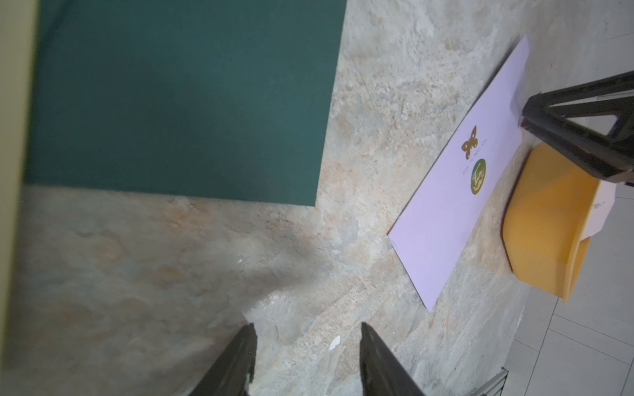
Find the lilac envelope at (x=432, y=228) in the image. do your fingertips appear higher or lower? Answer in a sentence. In the image, the fingertips appear lower than the lilac envelope at (x=432, y=228).
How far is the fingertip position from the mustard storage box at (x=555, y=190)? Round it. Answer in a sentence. Distance from the claw tips to the mustard storage box is estimated at 32 centimeters.
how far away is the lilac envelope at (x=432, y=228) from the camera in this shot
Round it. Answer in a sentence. The lilac envelope has a depth from the camera of 17 centimeters.
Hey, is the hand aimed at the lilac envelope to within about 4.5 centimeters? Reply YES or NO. NO
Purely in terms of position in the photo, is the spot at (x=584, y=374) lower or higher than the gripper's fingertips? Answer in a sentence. The spot at (x=584, y=374) is lower in the photo.
